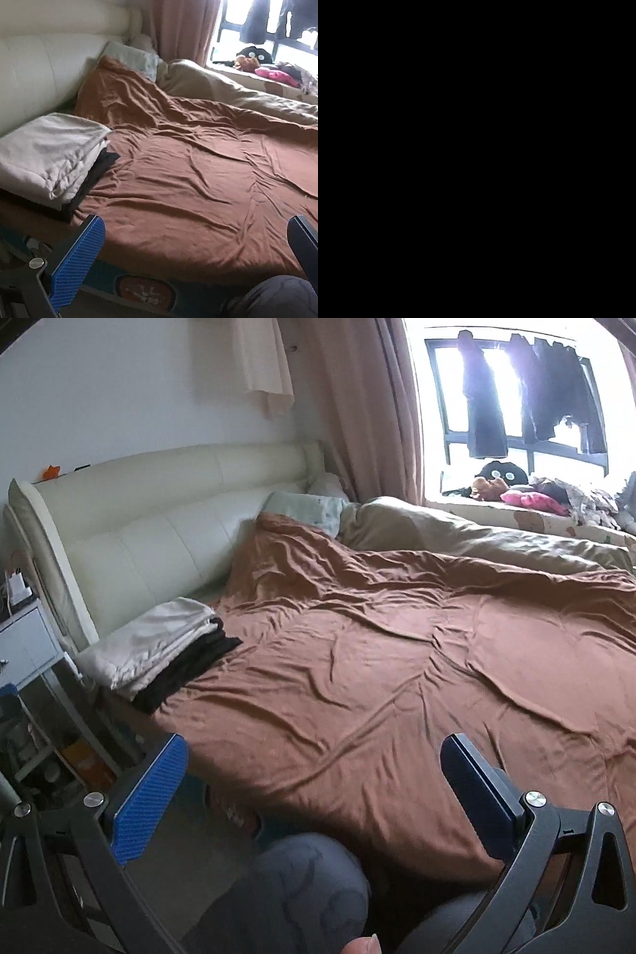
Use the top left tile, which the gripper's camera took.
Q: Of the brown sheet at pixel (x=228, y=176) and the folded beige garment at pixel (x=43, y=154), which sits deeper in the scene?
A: the brown sheet
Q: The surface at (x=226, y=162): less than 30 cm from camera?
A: no
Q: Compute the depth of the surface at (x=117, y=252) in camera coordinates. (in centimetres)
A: ~40.4 cm
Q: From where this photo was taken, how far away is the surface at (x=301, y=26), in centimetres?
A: ~155.1 cm
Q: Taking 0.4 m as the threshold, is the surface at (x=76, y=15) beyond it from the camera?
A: yes
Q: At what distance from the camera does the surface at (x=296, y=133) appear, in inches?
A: ~39.1 in
